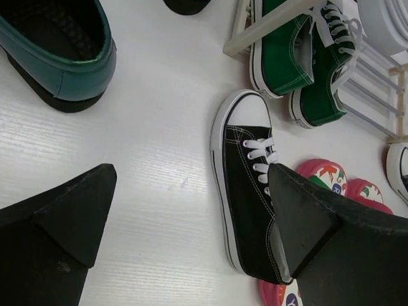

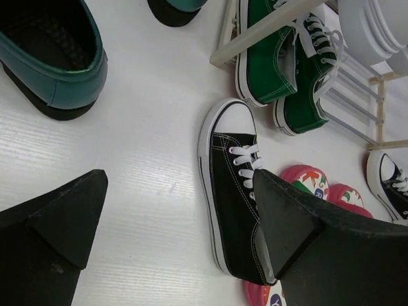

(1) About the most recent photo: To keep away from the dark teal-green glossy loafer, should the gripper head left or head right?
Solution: right
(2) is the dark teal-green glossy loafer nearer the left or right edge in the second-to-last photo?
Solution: left
